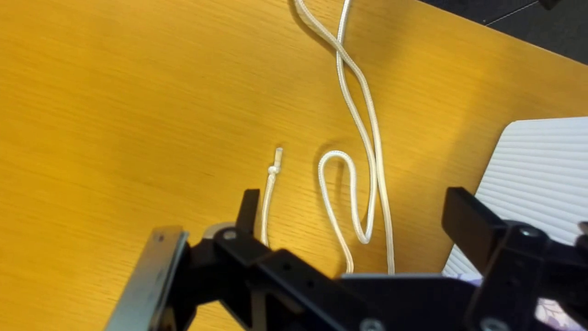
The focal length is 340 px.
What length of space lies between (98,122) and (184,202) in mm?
113

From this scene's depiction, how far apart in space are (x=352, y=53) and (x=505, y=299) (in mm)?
295

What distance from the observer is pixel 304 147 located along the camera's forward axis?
0.34 meters

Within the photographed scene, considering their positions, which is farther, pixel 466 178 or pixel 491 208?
pixel 466 178

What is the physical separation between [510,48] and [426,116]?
11.1 centimetres

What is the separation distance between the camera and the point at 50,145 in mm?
328

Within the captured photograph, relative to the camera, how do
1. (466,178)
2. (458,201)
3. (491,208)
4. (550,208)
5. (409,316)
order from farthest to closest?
(466,178) → (491,208) → (550,208) → (458,201) → (409,316)

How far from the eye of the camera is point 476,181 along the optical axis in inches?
13.87

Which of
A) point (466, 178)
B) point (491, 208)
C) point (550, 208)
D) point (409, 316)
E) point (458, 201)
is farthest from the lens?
point (466, 178)

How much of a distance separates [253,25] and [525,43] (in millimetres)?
277

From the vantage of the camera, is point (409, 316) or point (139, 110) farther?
point (139, 110)

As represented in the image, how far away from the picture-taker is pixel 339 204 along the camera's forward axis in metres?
0.35

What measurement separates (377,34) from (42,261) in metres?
0.41

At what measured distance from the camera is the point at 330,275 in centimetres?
35.4

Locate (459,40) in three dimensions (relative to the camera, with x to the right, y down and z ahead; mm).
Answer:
(166, -128, 340)

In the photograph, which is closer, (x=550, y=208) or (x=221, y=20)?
(x=550, y=208)

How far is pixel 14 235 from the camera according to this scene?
33.6cm

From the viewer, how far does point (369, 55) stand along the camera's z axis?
0.34 metres

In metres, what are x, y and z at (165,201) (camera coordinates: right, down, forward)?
(-0.129, 0.035, 0.336)

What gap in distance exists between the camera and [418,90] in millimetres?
341

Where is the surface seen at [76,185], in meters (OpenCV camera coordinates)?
(-0.216, 0.019, 0.333)

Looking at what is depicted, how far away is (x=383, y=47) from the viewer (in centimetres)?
33.6

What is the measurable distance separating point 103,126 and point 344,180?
243 mm
